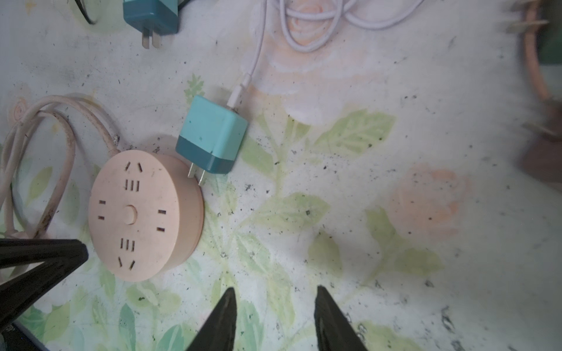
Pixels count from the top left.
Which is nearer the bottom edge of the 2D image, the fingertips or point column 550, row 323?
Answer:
Point column 550, row 323.
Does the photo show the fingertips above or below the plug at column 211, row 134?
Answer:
Below.
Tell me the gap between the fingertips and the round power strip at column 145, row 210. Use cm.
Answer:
12.4 centimetres.
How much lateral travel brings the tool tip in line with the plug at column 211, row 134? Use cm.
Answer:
Left 4.7 centimetres.
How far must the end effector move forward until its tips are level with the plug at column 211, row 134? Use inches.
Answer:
3.1 inches.
